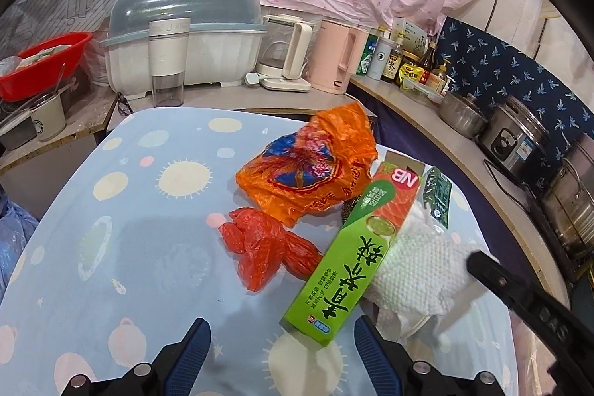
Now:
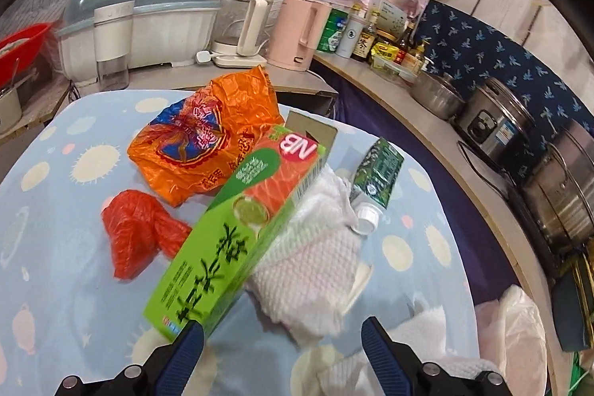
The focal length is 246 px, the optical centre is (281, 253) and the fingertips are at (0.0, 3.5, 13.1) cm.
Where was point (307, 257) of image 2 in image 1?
[415, 261]
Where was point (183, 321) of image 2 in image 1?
[329, 317]
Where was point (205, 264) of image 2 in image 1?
[348, 268]
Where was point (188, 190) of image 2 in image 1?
[302, 212]
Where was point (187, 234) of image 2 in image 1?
[315, 248]
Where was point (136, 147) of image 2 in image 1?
[247, 177]
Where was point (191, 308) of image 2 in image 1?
[337, 305]
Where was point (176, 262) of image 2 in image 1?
[320, 269]
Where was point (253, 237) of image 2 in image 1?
[385, 245]
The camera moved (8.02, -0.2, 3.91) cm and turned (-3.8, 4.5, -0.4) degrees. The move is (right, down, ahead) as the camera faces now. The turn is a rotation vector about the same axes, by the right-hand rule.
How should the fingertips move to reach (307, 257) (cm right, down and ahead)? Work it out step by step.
In image 1: (415, 261)
Lens distortion: too large to triangulate
Estimated depth ≈ 15.2 cm
Right of the camera = (x - centre x) × depth / focal length = (307 - 281) × 15.2 / 246 = 1.6 cm
Down from the camera = (y - centre y) × depth / focal length = (257 - 253) × 15.2 / 246 = 0.2 cm
Offset = (right, down, depth) - fingertips = (1.6, 0.2, 15.2) - (0.0, 3.5, 13.1) = (1.6, -3.3, 2.1) cm
Would closing now pinch that exact spot? no
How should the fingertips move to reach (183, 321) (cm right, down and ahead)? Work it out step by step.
In image 1: (329, 317)
Lens distortion: too large to triangulate
Estimated depth ≈ 13.0 cm
Right of the camera ≈ -5.6 cm
Down from the camera ≈ 3.9 cm
Offset = (right, down, depth) - fingertips = (-5.6, 3.9, 13.0) - (0.0, 3.5, 13.1) = (-5.6, 0.4, -0.1) cm
Would closing now pinch that exact spot? no
